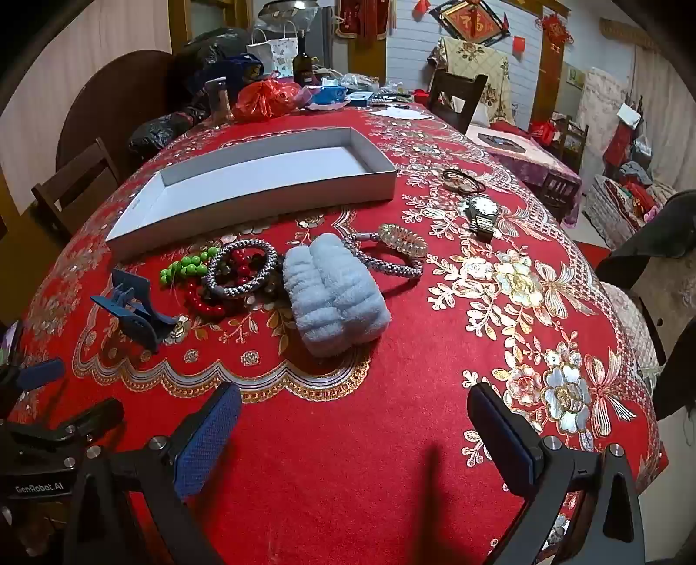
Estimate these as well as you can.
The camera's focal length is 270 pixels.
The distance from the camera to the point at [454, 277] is 19.7 cm.
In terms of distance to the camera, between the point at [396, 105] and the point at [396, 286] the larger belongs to the point at [396, 105].
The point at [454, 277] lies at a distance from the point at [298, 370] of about 13.4 cm.
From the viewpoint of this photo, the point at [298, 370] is 15.3 cm away.
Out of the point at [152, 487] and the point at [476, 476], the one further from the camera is the point at [476, 476].
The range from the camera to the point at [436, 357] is 15.6 cm.
